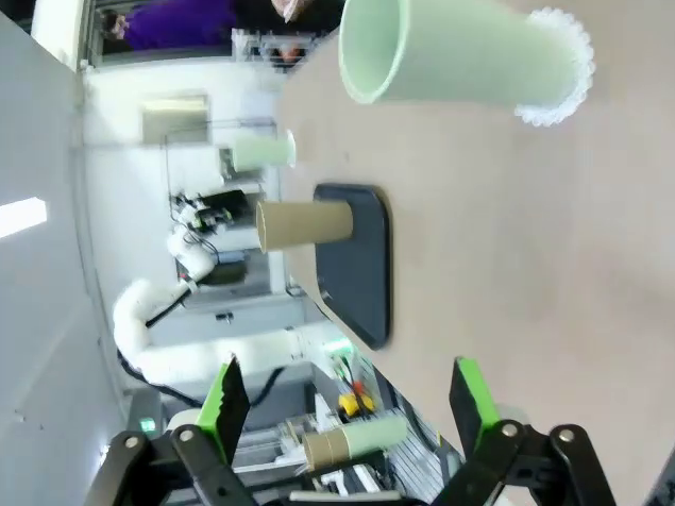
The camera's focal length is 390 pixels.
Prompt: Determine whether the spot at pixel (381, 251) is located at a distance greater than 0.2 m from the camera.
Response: yes

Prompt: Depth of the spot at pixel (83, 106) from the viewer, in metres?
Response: Looks like 3.648 m.

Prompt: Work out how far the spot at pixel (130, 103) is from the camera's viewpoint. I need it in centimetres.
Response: Approximately 380.7 cm.

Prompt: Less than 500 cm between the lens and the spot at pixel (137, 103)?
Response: yes

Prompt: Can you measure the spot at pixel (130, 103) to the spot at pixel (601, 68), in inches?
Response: My estimate is 186.0 in.

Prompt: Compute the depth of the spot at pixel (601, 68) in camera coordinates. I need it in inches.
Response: I'd estimate 7.9 in.

